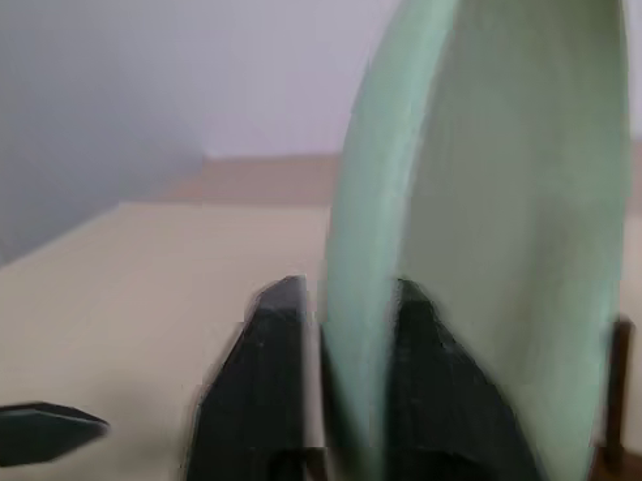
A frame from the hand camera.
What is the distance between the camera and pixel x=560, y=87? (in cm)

18.1 centimetres.

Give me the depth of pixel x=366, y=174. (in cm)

7.1 centimetres.

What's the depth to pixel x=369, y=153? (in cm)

7.2 centimetres.

